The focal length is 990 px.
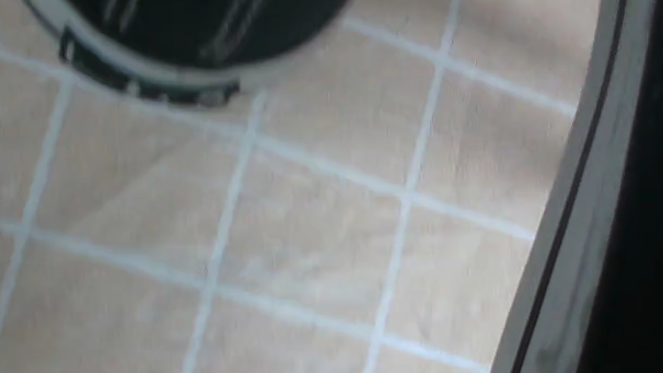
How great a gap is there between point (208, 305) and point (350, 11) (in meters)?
0.092

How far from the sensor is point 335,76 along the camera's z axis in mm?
278

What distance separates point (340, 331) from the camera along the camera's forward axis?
0.265 meters

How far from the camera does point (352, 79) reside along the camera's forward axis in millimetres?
280

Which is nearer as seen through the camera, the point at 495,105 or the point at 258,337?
the point at 258,337

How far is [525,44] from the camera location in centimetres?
29.8

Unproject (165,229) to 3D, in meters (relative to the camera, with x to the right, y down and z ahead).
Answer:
(-0.043, 0.011, 0.256)

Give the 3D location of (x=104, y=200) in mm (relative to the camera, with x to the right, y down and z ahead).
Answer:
(-58, 4, 253)

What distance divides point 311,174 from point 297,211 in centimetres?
1.1

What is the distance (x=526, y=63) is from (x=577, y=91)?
0.018 meters

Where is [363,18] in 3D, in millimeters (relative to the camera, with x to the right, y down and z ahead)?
(9, -47, 284)

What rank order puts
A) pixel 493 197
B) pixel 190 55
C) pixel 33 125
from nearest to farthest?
pixel 190 55
pixel 33 125
pixel 493 197

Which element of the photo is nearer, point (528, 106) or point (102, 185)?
point (102, 185)

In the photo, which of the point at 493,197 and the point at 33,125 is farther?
the point at 493,197

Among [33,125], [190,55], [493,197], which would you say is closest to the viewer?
[190,55]

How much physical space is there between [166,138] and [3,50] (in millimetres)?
45

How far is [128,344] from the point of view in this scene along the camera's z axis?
0.248m

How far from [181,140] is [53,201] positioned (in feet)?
0.120

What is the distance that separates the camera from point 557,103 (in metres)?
0.297

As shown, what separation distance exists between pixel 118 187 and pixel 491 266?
0.106 m

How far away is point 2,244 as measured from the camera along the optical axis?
24.4 cm

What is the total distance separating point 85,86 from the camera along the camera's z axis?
0.257 metres

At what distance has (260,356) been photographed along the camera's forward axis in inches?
10.13
